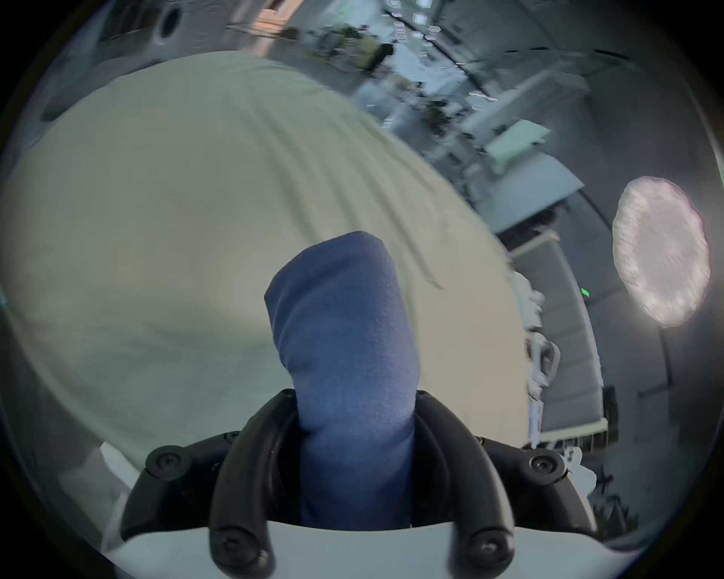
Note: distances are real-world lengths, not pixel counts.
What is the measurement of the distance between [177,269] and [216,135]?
0.841 ft

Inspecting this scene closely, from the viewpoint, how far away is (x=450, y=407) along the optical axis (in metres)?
0.320

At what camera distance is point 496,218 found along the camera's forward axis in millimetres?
2748

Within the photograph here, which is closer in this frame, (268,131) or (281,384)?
(281,384)

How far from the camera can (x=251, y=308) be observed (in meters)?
0.201

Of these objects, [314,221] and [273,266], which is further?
[314,221]

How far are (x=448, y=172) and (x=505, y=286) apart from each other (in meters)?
3.495

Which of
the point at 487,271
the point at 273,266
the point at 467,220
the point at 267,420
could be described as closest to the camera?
the point at 267,420

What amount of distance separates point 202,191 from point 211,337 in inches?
7.28

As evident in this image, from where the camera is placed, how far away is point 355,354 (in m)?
0.074

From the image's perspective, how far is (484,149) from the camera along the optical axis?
2.758 m

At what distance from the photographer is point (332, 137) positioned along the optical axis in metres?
0.441

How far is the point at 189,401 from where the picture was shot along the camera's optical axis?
131 millimetres

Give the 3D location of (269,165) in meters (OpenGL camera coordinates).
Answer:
(-0.149, 0.199, -0.284)

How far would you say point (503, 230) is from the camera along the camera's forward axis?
2545 mm

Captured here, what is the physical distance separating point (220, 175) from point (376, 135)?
2.020ft

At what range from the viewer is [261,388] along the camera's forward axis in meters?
0.177

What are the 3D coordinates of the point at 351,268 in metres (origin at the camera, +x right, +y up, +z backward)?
(-0.004, 0.009, -0.086)

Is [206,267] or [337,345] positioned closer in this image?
[337,345]

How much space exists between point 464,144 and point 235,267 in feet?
10.932

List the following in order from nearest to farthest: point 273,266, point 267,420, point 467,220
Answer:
1. point 267,420
2. point 273,266
3. point 467,220

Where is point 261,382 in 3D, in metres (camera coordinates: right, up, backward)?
(-0.097, -0.088, -0.179)

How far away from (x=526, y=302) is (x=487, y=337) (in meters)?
0.588
